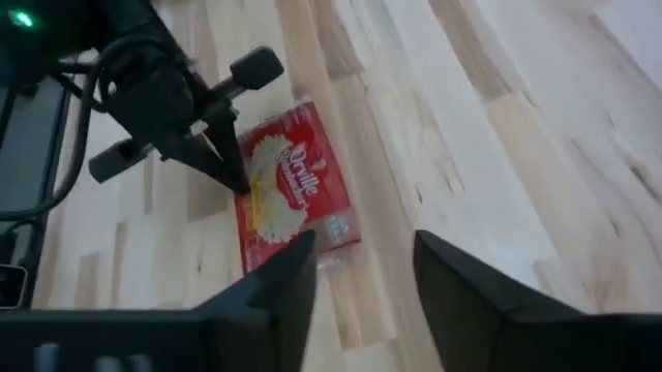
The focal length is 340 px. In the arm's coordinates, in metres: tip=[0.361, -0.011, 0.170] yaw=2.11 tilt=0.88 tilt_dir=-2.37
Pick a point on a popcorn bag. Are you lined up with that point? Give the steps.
Popcorn bag: pixel (295, 203)
Spot straight below the gripper: (405, 308)
Gap right in the image: about -0.088 m
Gap up in the image: about 0.093 m
Image right, in the arm's axes = (cos(yaw), sin(yaw)) = (cos(2.11), sin(2.11)) = (-0.513, 0.858)
Image up, in the arm's axes = (-sin(yaw), cos(yaw)) = (-0.858, -0.513)
Move = gap right * image right + gap up * image up = -0.088 * (-0.513, 0.858) + 0.093 * (-0.858, -0.513) = (-0.035, -0.123) m
Goal = tip + move = (0.361, -0.011) + (-0.035, -0.123) = (0.326, -0.134) m
Distance to move = sqrt((-0.035)^2 + (-0.123)^2) = 0.128 m
Lined up (within 0.02 m)? 0.128 >= 0.02, so no
